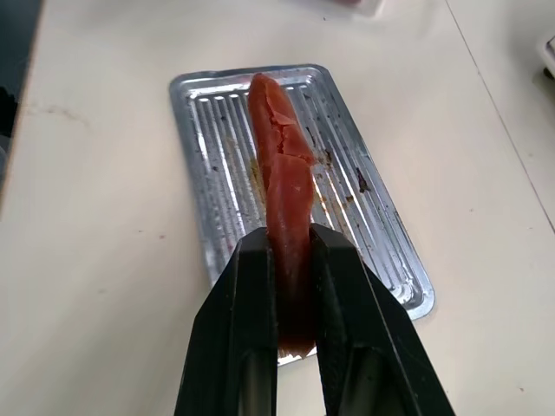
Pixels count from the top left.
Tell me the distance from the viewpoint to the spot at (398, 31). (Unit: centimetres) 33.9 cm
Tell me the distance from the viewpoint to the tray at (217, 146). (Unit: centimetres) 26.2 cm
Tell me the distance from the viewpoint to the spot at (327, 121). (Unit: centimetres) 27.9 cm
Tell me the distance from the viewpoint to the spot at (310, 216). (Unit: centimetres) 8.9 cm
